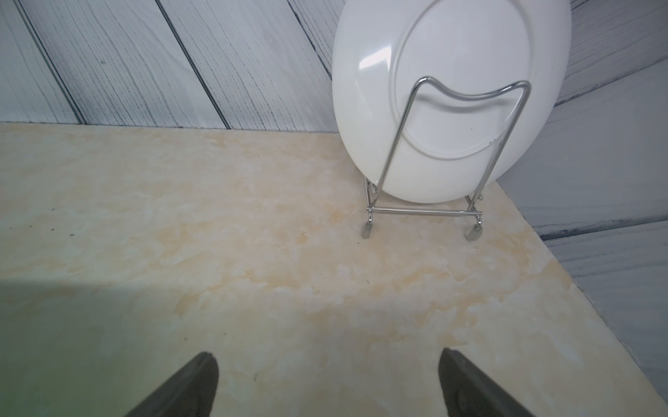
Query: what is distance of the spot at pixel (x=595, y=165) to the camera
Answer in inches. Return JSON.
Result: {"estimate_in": 10.5}
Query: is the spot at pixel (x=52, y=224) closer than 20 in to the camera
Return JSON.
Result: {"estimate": true}
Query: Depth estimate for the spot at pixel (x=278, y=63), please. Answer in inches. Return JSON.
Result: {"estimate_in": 13.0}
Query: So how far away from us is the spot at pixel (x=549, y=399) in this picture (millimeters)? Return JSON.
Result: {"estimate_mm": 157}
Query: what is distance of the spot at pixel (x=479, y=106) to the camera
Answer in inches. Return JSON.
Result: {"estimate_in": 6.9}
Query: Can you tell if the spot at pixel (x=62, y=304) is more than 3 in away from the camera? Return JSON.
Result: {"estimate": true}
